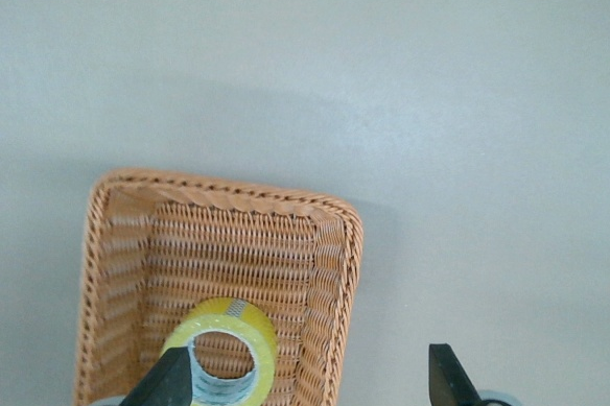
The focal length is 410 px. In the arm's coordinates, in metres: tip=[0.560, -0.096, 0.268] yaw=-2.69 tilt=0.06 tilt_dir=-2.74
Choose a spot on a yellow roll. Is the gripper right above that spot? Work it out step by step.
Yellow roll: pixel (221, 401)
Going straight down, the gripper lands at: (309, 234)
Offset right in the picture ≈ -0.089 m
Offset up in the picture ≈ -0.158 m
Picture right, in the arm's axes = (cos(yaw), sin(yaw)) = (cos(-2.69), sin(-2.69)) = (-0.900, -0.436)
Picture up, in the arm's axes = (-sin(yaw), cos(yaw)) = (0.436, -0.900)
Move = offset right × picture right + offset up × picture up = -0.089 × (-0.900, -0.436) + (-0.158) × (0.436, -0.900) = (0.011, 0.181) m
New position = tip + move = (0.560, -0.096) + (0.011, 0.181) = (0.571, 0.085) m
Length of the move = √(0.011² + 0.181²) = 0.181 m
Lined up (within 0.02 m)? 0.181 ≥ 0.02, so no
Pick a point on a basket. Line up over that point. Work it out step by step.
Basket: pixel (178, 240)
Going straight down, the gripper lands at: (309, 234)
Offset right in the picture ≈ -0.132 m
Offset up in the picture ≈ -0.002 m
Picture right, in the arm's axes = (cos(yaw), sin(yaw)) = (cos(-2.69), sin(-2.69)) = (-0.900, -0.436)
Picture up, in the arm's axes = (-sin(yaw), cos(yaw)) = (0.436, -0.900)
Move = offset right × picture right + offset up × picture up = -0.132 × (-0.900, -0.436) + (-0.002) × (0.436, -0.900) = (0.118, 0.059) m
New position = tip + move = (0.560, -0.096) + (0.118, 0.059) = (0.678, -0.037) m
Length of the move = √(0.118² + 0.059²) = 0.132 m
Lined up to begin with (within 0.02 m)? 0.132 ≥ 0.02, so no
